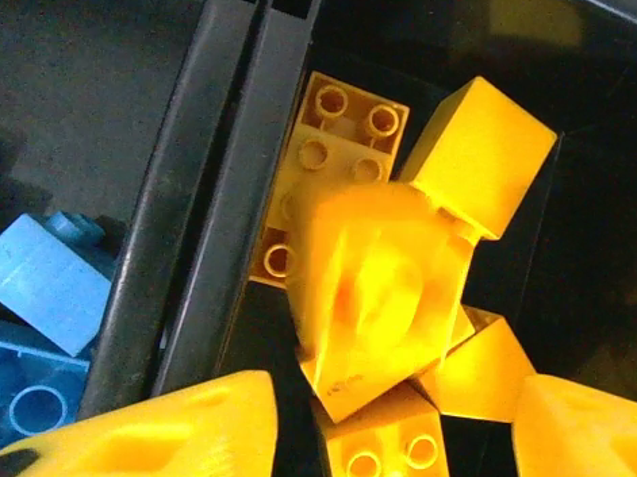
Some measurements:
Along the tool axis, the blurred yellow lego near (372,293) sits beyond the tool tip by 4.4 cm.
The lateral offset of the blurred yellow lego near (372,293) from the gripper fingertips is 0.6 cm to the left.
